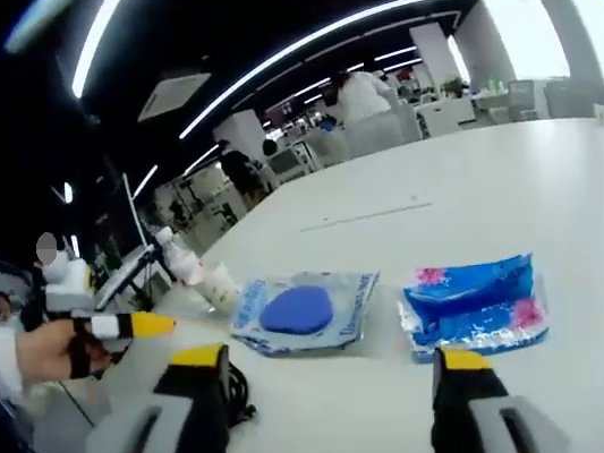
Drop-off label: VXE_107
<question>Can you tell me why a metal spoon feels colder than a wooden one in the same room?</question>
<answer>Metal conducts heat away from your hand faster than wood does, so it feels colder even at the same temperature.</answer>
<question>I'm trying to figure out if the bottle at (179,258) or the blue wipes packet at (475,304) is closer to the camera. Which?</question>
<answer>Going with the blue wipes packet.</answer>
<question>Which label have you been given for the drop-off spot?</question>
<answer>The drop-off label is VXE_107.</answer>
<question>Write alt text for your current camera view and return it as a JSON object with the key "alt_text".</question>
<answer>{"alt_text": "Two blue plastic packets on a white table in front of yellow-tipped gripper fingers, with people and desks in the background."}</answer>
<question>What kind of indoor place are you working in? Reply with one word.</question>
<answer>Office</answer>
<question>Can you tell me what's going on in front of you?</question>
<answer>I'm looking across a white table with two shiny packets on it, one pale with a solid blue oval and one bright blue with pink flowers. Yellow-tipped gripper fingers show at the bottom of my view, and another yellow-tipped device is on the left. Behind the table is a large room with desks, people and long strip lights on a dark ceiling.</answer>
